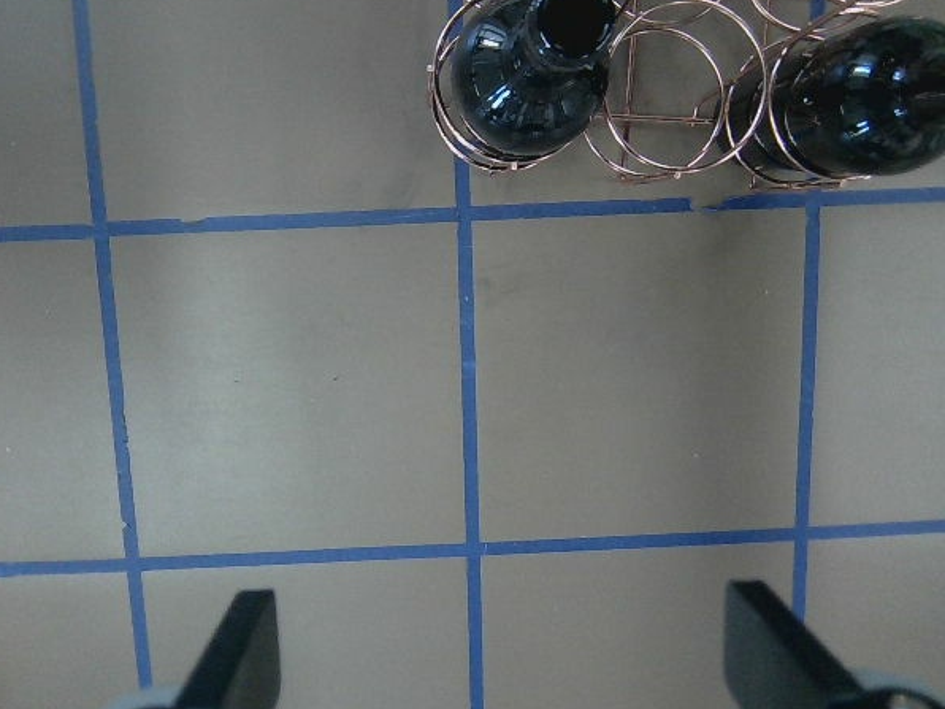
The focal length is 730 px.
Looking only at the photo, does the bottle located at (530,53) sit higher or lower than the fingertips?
higher
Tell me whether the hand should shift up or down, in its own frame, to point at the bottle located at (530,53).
up
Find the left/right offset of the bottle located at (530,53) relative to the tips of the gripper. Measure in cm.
1.9 centimeters to the right
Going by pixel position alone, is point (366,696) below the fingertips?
yes
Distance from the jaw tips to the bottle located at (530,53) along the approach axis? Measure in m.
0.113 meters
